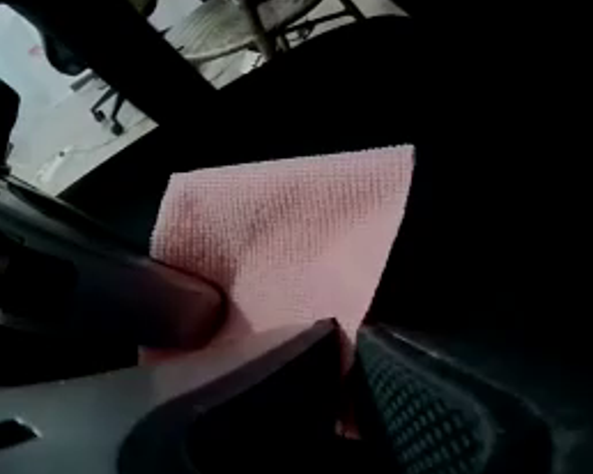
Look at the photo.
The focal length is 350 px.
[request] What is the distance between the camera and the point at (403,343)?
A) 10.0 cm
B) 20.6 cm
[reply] A
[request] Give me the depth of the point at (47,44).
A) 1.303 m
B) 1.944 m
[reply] A
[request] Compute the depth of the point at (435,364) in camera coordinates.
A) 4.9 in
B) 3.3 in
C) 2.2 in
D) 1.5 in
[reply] B
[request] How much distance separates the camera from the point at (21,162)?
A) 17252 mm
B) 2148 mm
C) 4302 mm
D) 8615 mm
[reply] B
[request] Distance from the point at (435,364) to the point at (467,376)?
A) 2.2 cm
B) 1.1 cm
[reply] B
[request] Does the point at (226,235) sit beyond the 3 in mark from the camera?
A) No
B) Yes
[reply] B
